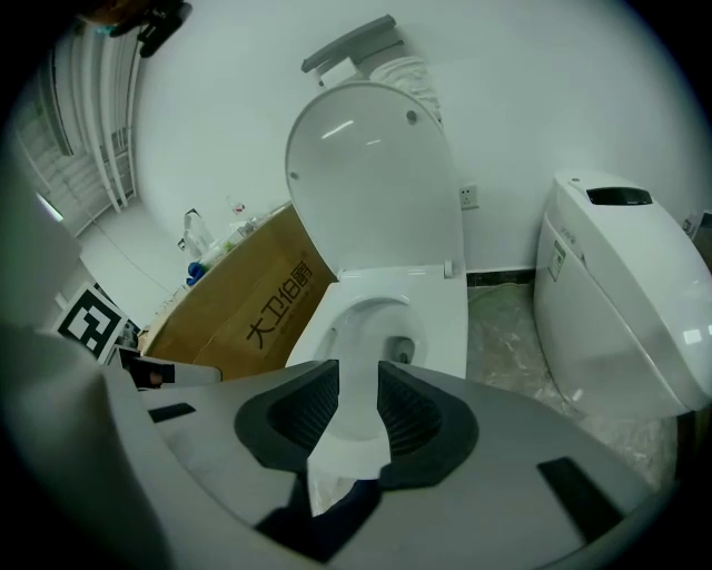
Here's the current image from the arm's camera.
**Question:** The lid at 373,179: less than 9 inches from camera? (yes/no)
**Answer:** no

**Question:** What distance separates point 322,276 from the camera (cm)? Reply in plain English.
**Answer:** Point 322,276 appears at a camera distance of 71.8 centimetres.

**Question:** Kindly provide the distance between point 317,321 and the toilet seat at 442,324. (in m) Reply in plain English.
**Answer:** The 3D distance between point 317,321 and the toilet seat at 442,324 comes to 0.291 metres.

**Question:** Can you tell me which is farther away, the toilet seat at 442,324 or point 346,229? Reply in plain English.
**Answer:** Depth comparison of the toilet seat at 442,324 and point 346,229: the farther is point 346,229.

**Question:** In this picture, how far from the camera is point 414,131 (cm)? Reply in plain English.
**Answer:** The distance between the lens and point 414,131 is 20.8 centimetres.

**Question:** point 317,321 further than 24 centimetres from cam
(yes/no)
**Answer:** yes

